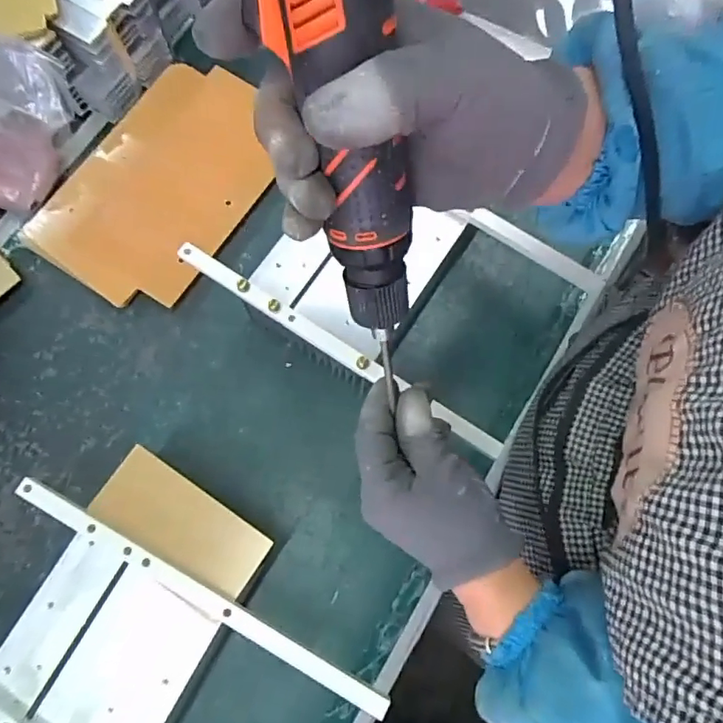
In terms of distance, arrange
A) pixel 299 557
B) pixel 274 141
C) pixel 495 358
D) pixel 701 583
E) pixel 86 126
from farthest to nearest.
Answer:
pixel 86 126 > pixel 495 358 > pixel 299 557 > pixel 274 141 > pixel 701 583

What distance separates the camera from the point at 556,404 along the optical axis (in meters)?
0.37

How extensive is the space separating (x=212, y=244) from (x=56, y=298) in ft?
0.48

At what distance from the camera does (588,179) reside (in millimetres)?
257

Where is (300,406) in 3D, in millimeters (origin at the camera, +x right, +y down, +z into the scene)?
(-52, 38, 458)

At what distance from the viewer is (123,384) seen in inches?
18.20

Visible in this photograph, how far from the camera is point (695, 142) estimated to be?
0.25m

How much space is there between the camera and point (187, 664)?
353mm

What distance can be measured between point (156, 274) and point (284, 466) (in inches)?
8.09

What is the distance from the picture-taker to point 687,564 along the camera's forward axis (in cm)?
18.5

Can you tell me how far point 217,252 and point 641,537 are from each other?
0.41m

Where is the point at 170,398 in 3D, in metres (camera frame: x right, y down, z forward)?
(-0.164, 0.031, 0.458)

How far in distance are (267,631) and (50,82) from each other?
0.46 m

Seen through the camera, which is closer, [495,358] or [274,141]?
[274,141]

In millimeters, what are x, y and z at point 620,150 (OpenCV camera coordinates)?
(112, -92, 232)

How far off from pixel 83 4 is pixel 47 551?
1.528ft

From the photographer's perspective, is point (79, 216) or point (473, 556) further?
point (79, 216)

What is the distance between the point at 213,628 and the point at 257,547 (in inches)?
2.33

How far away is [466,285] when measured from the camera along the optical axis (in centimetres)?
47.8

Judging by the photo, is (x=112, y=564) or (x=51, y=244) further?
(x=51, y=244)

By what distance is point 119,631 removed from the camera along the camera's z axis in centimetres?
36.1

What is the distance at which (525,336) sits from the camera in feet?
1.55

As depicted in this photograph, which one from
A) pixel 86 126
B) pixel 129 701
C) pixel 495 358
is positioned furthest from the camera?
pixel 86 126
